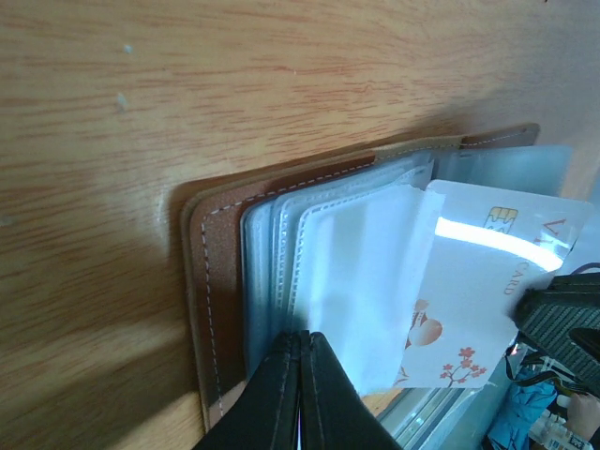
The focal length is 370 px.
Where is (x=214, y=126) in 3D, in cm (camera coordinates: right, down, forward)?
(-1.5, -1.8, 6.7)

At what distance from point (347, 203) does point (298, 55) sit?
3.5 centimetres

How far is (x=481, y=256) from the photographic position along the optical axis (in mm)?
119

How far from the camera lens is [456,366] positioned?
142 mm

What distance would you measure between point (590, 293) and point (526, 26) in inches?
4.32

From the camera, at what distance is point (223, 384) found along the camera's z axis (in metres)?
0.090

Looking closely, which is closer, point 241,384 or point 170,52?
point 170,52

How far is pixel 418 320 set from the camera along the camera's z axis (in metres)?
0.130

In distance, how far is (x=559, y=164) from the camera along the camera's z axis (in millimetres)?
141

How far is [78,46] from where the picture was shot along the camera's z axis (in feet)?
0.159

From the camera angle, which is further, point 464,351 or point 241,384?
point 464,351

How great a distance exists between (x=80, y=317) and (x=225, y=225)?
30mm

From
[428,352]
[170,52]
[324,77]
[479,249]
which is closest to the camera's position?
[170,52]

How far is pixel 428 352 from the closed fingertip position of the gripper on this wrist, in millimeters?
67

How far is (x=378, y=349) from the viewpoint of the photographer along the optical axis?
0.425ft

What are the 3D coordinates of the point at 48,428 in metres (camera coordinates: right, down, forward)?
(-0.045, 0.037, 0.066)

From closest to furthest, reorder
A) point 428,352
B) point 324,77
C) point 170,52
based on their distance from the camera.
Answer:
point 170,52 → point 324,77 → point 428,352

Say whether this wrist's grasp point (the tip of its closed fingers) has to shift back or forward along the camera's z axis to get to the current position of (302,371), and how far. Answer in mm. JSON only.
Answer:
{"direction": "back", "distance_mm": 20}

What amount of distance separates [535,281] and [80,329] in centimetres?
13.1

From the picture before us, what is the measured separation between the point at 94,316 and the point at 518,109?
0.666ft

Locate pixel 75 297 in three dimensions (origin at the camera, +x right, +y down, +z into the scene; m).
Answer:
(-0.037, 0.013, 0.060)

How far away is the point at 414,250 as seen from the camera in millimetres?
118

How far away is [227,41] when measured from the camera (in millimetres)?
63

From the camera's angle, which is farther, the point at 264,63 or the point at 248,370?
the point at 248,370

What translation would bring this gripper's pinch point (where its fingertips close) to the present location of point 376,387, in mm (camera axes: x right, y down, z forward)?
(30, 29, 44)

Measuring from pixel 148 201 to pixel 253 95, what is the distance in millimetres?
28

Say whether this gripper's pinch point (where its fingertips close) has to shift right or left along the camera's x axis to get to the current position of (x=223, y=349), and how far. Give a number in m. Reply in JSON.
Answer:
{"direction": "left", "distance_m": 0.018}
